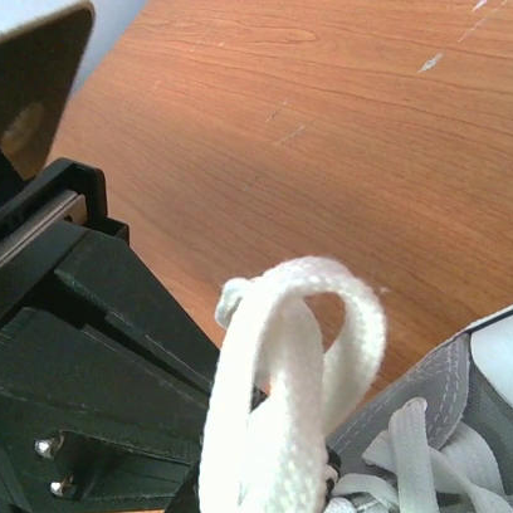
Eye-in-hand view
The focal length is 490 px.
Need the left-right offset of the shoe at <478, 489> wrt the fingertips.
40 millimeters to the right

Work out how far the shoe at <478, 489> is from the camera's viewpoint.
79 millimeters

